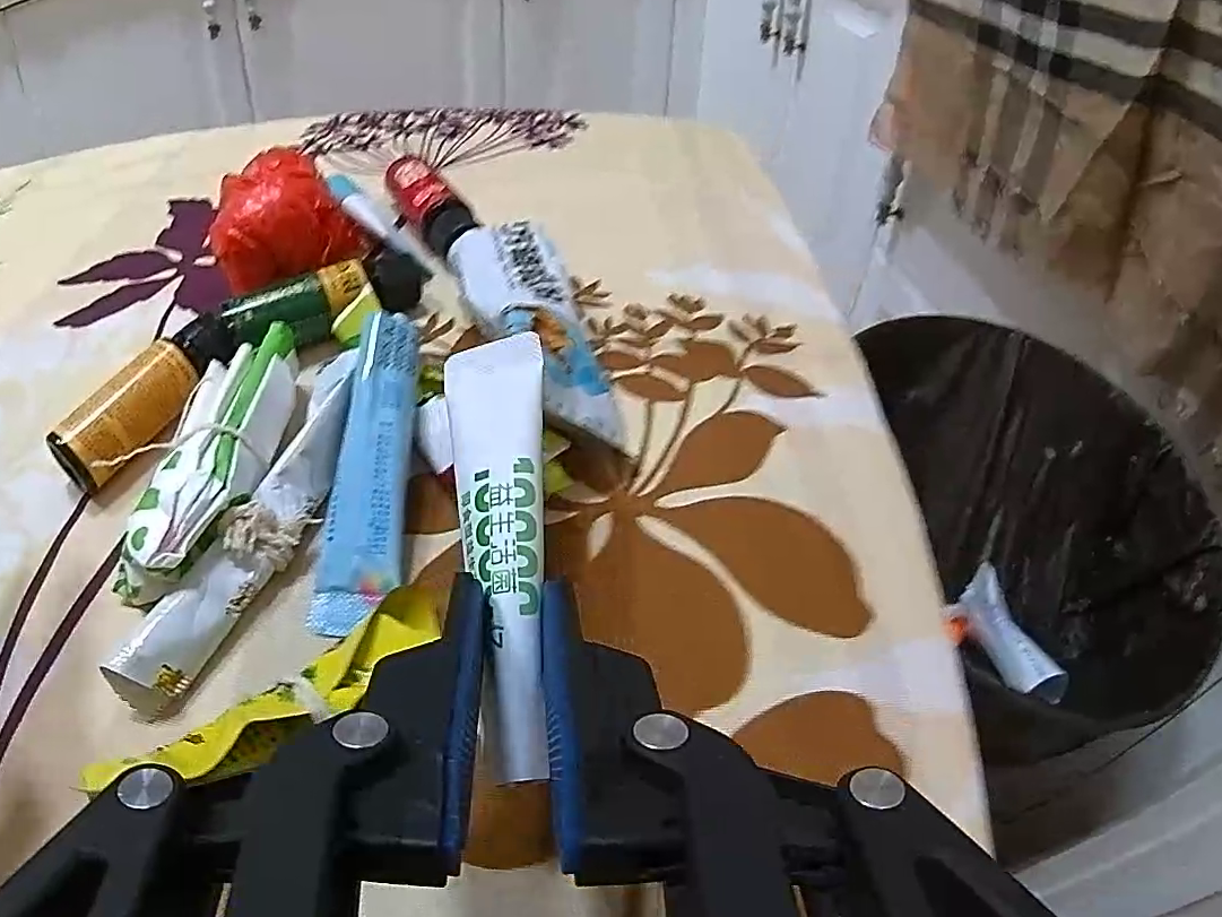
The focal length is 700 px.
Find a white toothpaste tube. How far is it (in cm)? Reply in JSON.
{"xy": [496, 382], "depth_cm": 15.2}
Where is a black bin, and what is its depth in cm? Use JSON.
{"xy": [1042, 468], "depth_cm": 35.5}
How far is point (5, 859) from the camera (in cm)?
10.6
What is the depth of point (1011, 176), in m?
0.400
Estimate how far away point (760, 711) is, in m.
0.139
